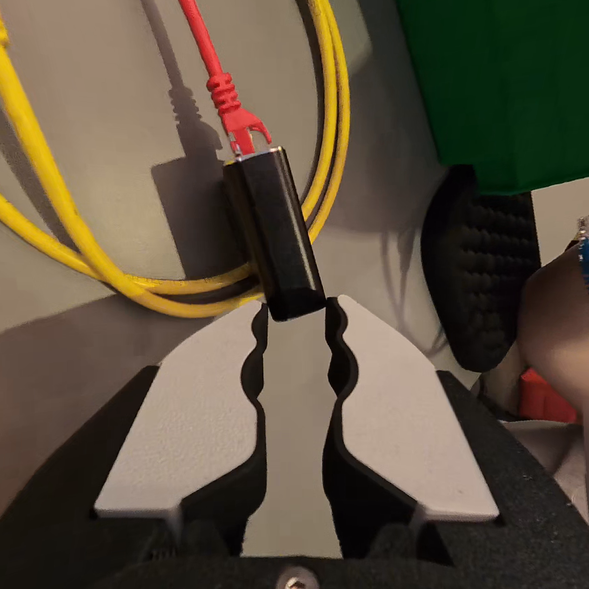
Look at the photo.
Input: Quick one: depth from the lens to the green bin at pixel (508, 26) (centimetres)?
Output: 17.9 cm or so.
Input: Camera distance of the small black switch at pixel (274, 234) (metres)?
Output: Depth: 0.135 m.
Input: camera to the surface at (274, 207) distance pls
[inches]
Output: About 5.3 in from the camera.
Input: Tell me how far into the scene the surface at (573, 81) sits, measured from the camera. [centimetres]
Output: I'd say 17.3 cm.
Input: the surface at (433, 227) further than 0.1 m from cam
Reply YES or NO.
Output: YES
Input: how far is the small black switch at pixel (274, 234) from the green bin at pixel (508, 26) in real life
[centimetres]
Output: approx 15.1 cm
